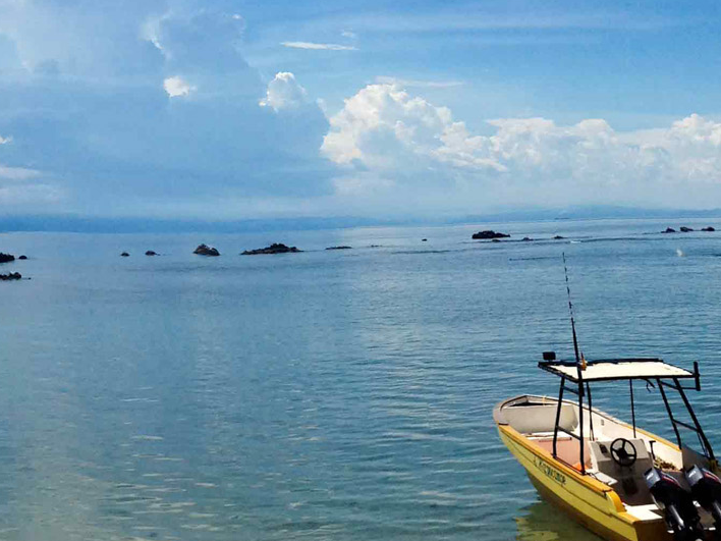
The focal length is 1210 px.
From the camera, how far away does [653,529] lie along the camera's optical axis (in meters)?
19.5

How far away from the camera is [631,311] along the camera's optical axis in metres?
73.9

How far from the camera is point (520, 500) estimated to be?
982 inches

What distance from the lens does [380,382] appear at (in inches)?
1704

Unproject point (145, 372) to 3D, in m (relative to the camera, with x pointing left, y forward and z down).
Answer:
(8.46, 48.40, 4.01)

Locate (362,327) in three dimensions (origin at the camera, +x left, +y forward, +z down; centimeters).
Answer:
(-18, 6482, 301)

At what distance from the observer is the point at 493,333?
199 feet

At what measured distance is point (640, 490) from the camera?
21.3 meters

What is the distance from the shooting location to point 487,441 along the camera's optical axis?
31470mm

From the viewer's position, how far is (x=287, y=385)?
43.5m

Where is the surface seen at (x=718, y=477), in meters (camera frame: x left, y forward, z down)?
(-6.03, 20.28, 3.46)

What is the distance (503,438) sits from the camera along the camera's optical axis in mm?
27335
